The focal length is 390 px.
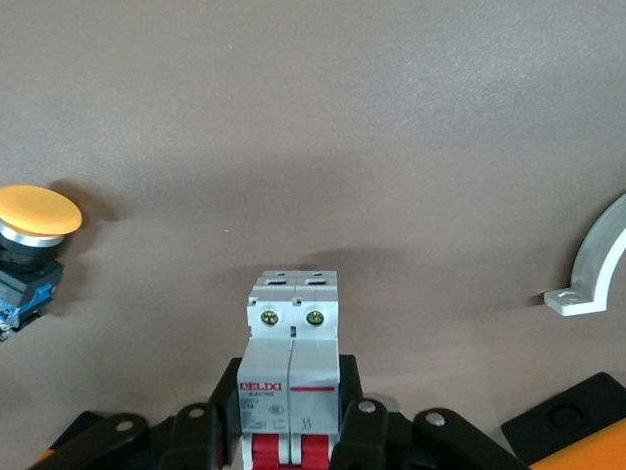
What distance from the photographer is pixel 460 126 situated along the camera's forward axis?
195mm

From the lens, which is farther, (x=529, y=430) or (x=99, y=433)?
(x=529, y=430)

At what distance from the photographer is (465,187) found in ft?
0.66

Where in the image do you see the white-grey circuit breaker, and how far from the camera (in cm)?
[293, 358], 13.9 cm

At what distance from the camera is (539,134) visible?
19.3cm

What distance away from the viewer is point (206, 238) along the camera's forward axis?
0.710 feet

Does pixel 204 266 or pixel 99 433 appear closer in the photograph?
pixel 99 433

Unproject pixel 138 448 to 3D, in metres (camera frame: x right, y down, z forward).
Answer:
(-0.047, 0.058, 0.105)

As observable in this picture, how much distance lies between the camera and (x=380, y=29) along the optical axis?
18.6cm

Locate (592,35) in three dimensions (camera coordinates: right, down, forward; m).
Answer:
(0.133, -0.095, 0.181)

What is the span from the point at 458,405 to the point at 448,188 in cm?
13.4

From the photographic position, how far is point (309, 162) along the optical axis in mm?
203

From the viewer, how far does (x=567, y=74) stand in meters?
0.19

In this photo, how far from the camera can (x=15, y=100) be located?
20.4cm

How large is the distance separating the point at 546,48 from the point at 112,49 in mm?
214

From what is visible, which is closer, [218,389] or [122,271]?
[218,389]

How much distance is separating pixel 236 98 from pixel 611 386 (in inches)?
10.29

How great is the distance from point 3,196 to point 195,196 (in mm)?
88
